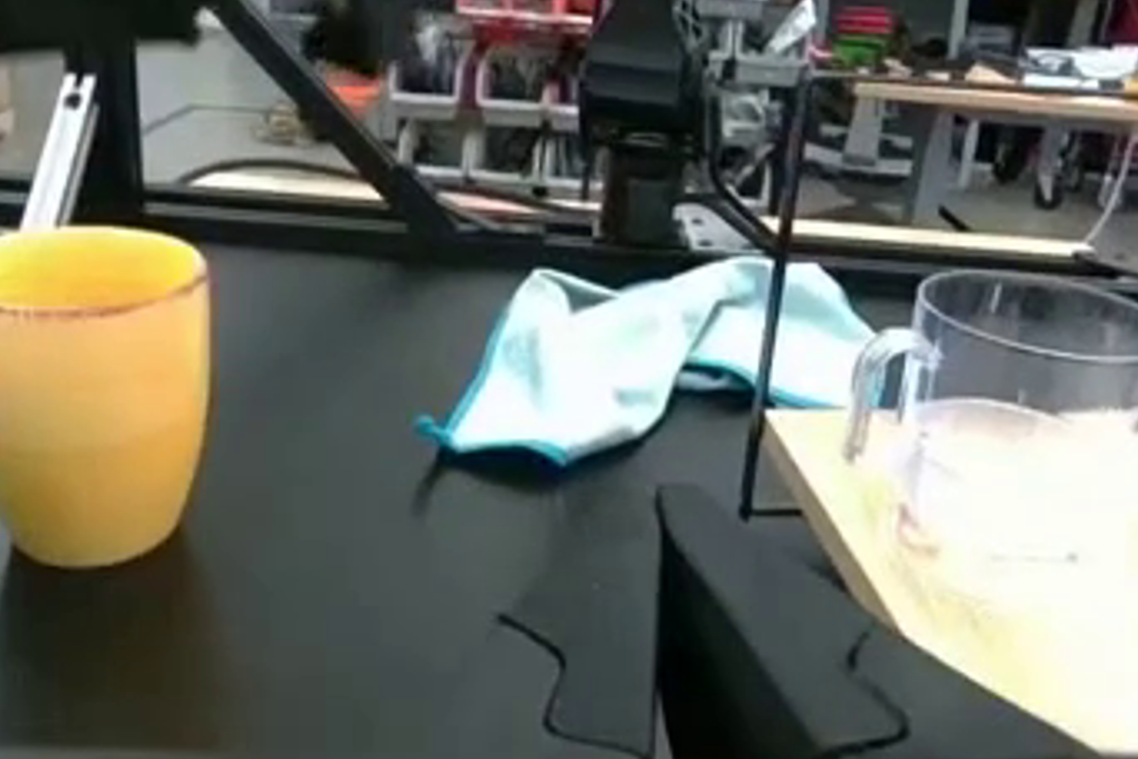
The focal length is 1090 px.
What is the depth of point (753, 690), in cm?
7.1
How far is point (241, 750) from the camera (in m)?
0.305
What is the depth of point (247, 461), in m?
0.456
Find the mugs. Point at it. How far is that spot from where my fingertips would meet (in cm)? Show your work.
Where the fingertips would meet: at (647, 531), depth ≈ 10.9 cm
Mugs: at (91, 391), depth ≈ 33.9 cm
Forward = object depth − fingertip depth = 33.9 − 10.9 = 23.0 cm
Right of the fingertips ≈ -15.2 cm
Down from the fingertips ≈ -0.5 cm
Distance = √(forward² + right² + down²) = √(23.0² + (-15.2)² + (-0.5)²) = 27.6 cm
